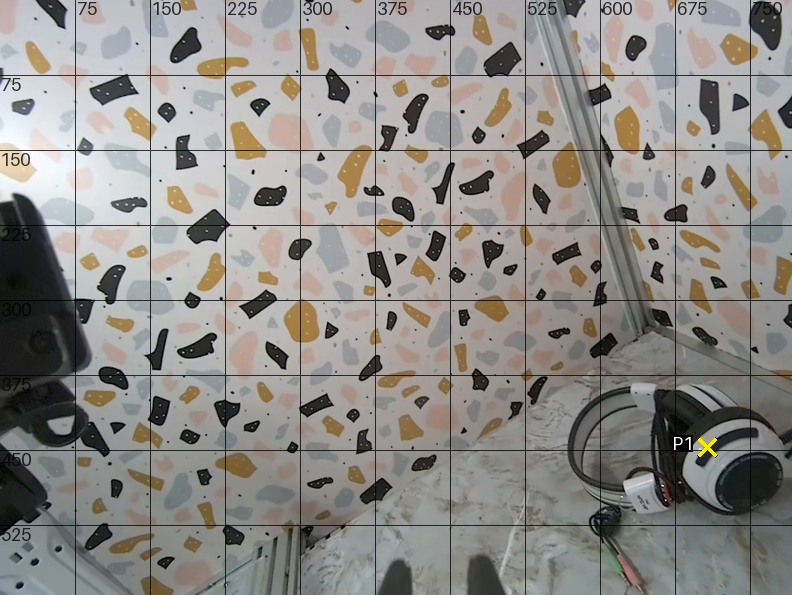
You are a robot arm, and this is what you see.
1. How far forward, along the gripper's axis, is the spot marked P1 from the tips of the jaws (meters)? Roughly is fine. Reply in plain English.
Estimated 0.28 m.
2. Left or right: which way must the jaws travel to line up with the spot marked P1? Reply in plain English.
Right.
